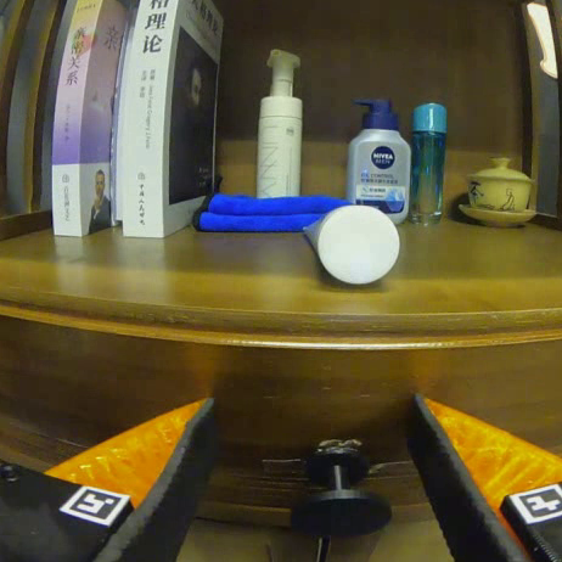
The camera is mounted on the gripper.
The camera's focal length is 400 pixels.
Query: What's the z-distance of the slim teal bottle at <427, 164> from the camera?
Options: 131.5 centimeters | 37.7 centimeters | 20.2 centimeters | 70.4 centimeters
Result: 37.7 centimeters
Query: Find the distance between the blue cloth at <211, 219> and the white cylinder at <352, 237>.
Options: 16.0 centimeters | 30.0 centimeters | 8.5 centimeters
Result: 16.0 centimeters
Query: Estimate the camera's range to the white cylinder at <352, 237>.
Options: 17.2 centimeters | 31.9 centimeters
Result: 17.2 centimeters
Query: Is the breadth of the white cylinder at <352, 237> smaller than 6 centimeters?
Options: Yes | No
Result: Yes
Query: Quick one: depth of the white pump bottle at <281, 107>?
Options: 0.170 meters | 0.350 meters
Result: 0.350 meters
